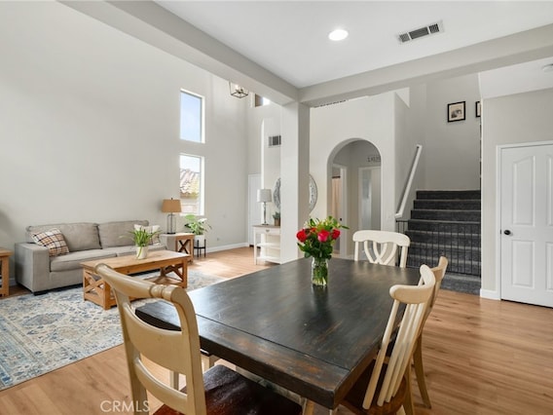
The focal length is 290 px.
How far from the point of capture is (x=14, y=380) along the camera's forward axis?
191cm

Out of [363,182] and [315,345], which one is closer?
[315,345]

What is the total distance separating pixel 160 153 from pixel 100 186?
1.45 meters

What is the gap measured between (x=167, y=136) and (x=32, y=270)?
145 inches

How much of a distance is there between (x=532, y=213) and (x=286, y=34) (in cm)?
354

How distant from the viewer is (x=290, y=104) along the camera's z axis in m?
4.02

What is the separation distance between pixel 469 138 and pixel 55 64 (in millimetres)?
8174

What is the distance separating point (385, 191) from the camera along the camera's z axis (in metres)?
5.18

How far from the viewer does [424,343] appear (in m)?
2.63

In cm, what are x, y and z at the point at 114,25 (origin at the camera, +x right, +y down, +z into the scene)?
(-125, -140, 218)

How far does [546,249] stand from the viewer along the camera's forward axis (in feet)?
11.7

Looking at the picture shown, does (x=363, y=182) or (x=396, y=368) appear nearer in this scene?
(x=396, y=368)

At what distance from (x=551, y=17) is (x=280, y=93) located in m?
2.47

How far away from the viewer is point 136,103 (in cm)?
570

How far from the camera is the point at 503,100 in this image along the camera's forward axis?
3778mm

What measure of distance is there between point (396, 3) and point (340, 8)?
0.42 m

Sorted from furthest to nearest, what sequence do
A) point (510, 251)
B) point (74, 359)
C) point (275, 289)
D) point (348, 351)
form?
point (510, 251) > point (74, 359) > point (275, 289) > point (348, 351)

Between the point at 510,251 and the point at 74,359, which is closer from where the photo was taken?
the point at 74,359

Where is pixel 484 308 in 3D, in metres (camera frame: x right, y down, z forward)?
(2.41, 1.17, 3.50)

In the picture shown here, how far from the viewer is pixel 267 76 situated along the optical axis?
11.1ft

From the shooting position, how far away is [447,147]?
22.5 ft

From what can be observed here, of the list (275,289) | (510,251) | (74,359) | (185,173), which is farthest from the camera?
(185,173)

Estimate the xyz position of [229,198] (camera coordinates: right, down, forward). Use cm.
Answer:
(-130, -25, 786)
